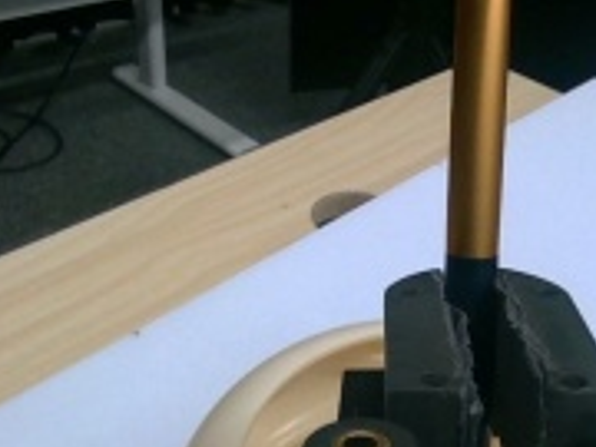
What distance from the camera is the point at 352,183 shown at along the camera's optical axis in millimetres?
420

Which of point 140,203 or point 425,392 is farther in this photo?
point 140,203

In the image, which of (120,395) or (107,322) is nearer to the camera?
(120,395)

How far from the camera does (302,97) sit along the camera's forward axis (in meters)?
1.99

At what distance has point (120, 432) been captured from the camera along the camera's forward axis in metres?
0.25

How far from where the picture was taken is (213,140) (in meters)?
1.73

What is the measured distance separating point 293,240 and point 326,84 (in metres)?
1.27

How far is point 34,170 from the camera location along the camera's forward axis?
163.1 centimetres

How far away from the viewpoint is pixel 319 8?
4.949ft

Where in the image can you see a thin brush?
(475, 107)

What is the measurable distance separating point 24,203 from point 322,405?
1471 millimetres

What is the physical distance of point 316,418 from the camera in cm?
16.6

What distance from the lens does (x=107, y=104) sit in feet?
6.13

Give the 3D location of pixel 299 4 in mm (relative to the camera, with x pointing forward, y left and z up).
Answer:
(1503, -11, 436)

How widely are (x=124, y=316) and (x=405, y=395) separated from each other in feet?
0.88

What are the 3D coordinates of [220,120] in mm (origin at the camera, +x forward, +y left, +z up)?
(1773, 174, 238)

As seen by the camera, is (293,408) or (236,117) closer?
(293,408)

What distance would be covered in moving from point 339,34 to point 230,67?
61.2 cm
